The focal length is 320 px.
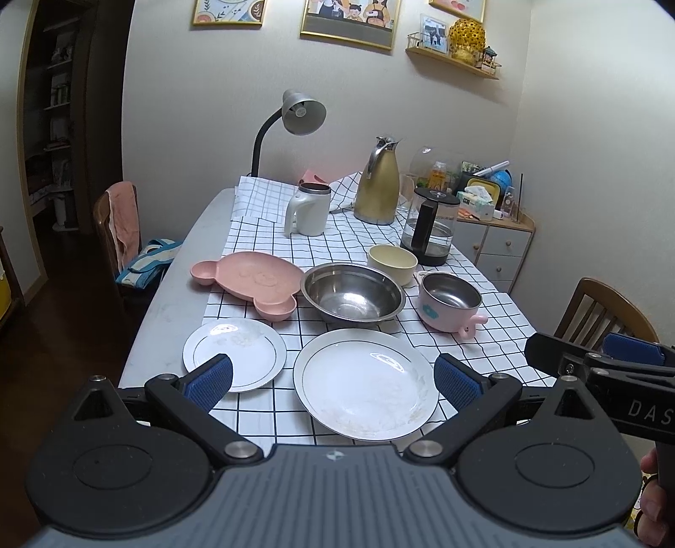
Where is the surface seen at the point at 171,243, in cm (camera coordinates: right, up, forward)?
(-72.3, 17.0, 128.0)

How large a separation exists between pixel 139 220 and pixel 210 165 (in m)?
0.440

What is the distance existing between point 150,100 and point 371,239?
109.4cm

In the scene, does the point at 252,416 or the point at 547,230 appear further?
the point at 547,230

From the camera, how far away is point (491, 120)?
4.249 ft

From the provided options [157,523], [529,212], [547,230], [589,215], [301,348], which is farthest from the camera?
[529,212]

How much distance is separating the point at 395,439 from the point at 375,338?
0.185m

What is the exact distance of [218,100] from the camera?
108.2 cm

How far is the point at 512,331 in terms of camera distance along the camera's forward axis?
60.6 cm

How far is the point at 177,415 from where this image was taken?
0.070 m

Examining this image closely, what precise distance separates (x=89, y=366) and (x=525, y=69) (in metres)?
2.677

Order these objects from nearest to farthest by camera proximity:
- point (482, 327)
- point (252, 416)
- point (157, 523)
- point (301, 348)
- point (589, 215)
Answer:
point (157, 523), point (252, 416), point (301, 348), point (482, 327), point (589, 215)

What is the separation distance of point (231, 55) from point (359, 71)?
0.537 meters

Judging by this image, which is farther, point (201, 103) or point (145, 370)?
point (201, 103)

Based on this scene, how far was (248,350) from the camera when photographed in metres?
0.467

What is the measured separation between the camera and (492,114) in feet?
4.197

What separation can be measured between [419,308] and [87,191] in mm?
2954

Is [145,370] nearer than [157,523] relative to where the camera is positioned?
No

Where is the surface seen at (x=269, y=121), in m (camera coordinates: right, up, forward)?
(-0.222, 0.560, 0.991)

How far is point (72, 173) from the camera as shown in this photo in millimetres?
1976

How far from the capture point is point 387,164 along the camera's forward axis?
37.44 inches

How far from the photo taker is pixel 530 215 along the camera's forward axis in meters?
1.299

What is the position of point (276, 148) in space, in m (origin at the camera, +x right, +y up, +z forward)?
(-0.241, 0.561, 1.242)
